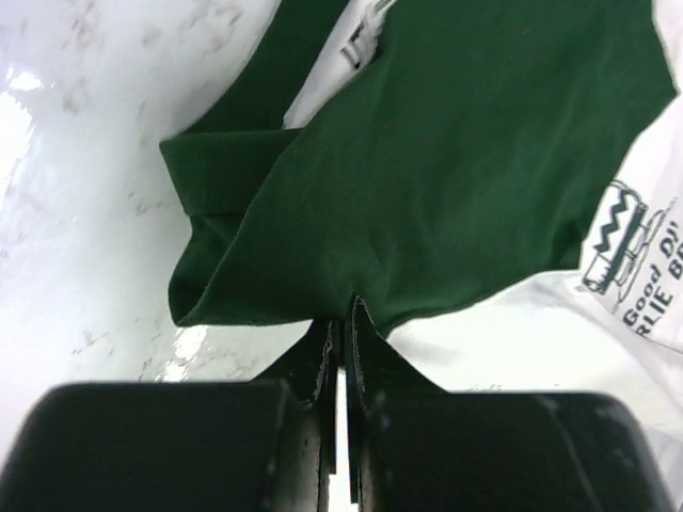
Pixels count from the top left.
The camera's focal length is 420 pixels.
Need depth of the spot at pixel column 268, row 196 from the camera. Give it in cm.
16.1 cm

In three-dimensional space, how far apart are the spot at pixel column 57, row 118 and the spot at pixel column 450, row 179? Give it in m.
0.170 m

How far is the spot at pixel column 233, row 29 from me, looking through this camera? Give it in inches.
6.0 in

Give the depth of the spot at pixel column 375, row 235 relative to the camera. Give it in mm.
201 mm

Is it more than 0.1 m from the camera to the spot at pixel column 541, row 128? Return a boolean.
true

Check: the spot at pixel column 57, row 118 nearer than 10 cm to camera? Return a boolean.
false

